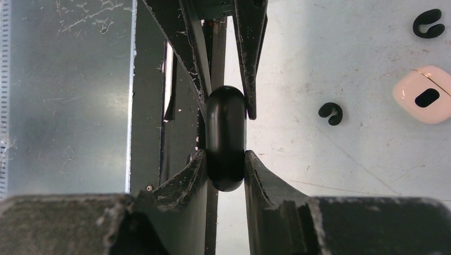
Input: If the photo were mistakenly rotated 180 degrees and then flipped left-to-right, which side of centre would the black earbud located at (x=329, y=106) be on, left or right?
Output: right
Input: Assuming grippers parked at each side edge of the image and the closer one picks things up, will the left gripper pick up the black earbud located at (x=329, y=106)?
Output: no
